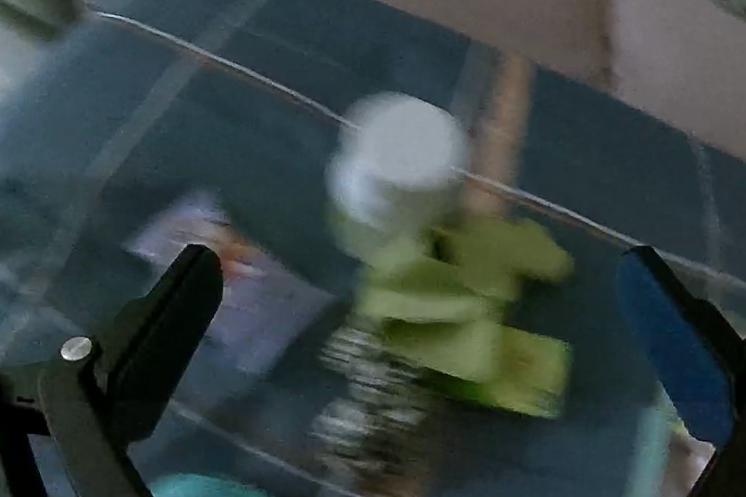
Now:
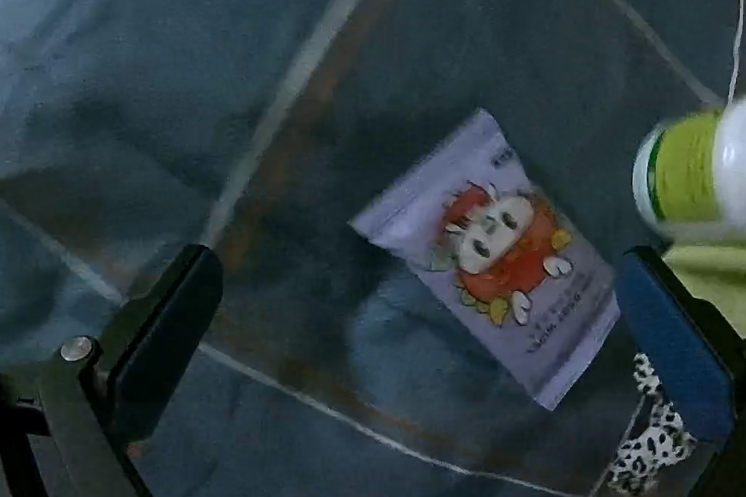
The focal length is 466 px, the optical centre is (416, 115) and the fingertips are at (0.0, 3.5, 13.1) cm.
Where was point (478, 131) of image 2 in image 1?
[196, 191]
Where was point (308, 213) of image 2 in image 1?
[97, 237]
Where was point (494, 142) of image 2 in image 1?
[206, 196]
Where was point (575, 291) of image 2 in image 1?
[266, 288]
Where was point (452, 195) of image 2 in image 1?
[176, 224]
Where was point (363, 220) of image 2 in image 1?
[128, 240]
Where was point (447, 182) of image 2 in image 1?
[175, 218]
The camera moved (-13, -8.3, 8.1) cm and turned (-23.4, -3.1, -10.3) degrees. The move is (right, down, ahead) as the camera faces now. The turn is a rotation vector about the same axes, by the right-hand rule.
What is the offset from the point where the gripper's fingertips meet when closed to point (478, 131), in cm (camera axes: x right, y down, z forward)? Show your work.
Match in image 1: (196, 191)
Lens distortion: too large to triangulate
Estimated depth ≈ 15.9 cm
Right of the camera = (x - centre x) * depth / focal length = (478 - 416) * 15.9 / 466 = 2.1 cm
Down from the camera = (y - centre y) * depth / focal length = (131 - 115) * 15.9 / 466 = 0.5 cm
From the fingertips = (right, down, depth) - fingertips = (2.1, 0.5, 15.9) - (0.0, 3.5, 13.1) = (2.1, -3.0, 2.8) cm
Between the fingers? no
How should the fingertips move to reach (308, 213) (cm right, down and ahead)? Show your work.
Match in image 1: (97, 237)
Lens distortion: too large to triangulate
Estimated depth ≈ 13.9 cm
Right of the camera ≈ -3.3 cm
Down from the camera ≈ 3.1 cm
From the fingertips = (right, down, depth) - fingertips = (-3.3, 3.1, 13.9) - (0.0, 3.5, 13.1) = (-3.3, -0.4, 0.8) cm
Between the fingers? maybe
